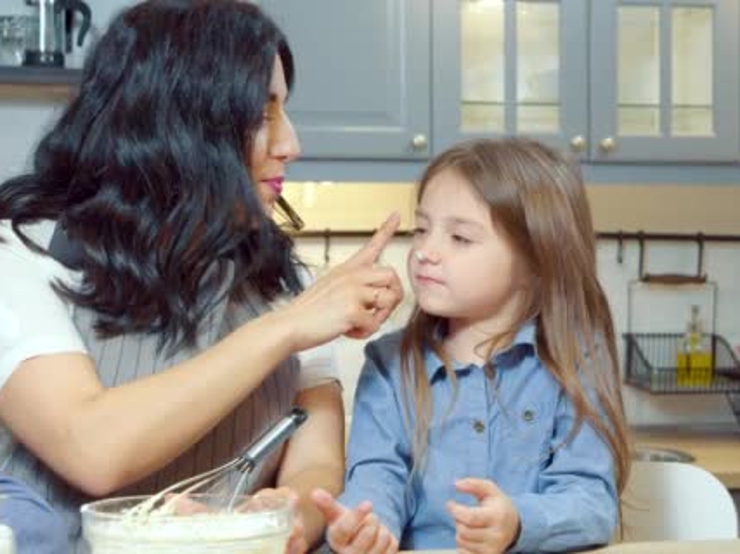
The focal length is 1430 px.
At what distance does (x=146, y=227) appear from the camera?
1622mm

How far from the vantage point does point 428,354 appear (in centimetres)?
184

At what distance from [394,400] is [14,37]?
1604 mm

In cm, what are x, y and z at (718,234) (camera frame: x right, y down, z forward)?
(87, -11, 357)

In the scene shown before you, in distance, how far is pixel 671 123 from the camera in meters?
3.18

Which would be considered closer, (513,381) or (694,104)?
(513,381)

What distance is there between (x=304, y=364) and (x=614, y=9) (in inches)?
67.2

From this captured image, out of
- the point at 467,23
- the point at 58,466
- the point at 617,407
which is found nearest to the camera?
the point at 58,466

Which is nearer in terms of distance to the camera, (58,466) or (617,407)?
(58,466)

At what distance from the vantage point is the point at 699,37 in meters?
3.21

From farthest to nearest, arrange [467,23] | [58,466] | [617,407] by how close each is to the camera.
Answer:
[467,23]
[617,407]
[58,466]

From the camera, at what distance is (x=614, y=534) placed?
1.78 m

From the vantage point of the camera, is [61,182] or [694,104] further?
[694,104]

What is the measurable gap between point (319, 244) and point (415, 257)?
1551 mm

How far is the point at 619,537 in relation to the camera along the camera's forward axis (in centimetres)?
183

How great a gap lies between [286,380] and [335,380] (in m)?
0.10

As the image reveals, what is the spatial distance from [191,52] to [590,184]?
168cm

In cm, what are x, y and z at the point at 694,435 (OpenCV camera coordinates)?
(76, 37, 337)

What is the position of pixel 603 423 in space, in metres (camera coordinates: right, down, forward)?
(0.28, 0.18, 1.71)

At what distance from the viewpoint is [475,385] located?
1.80 metres

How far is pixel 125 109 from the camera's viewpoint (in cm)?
166

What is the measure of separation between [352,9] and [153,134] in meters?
1.46

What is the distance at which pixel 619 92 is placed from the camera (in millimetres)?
3153
